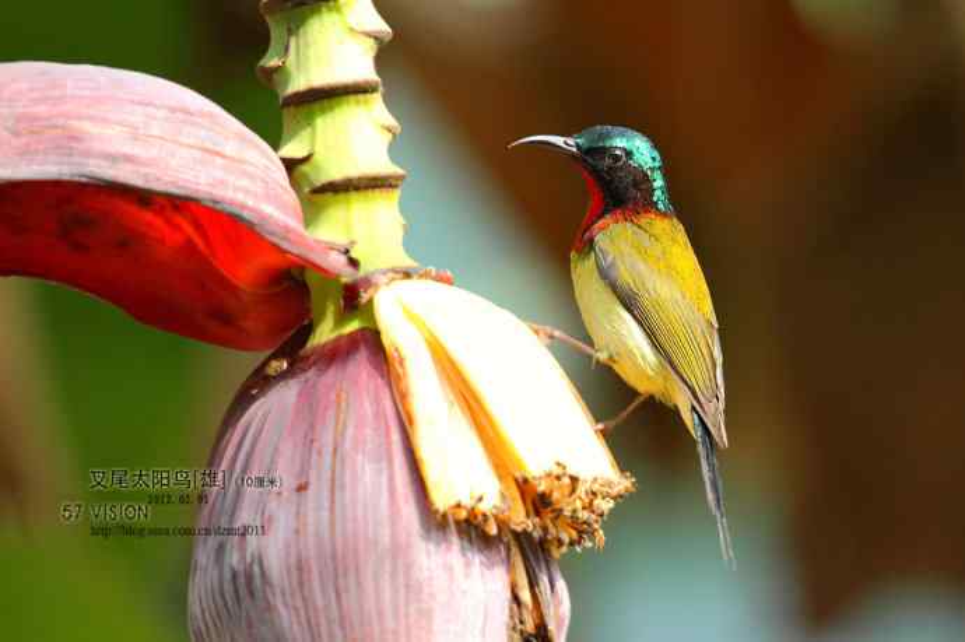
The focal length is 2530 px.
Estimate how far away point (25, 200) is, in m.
0.309
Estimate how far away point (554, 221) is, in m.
0.620
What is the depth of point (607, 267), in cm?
52.7
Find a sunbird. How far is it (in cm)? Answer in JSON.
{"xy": [648, 293], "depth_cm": 52.7}
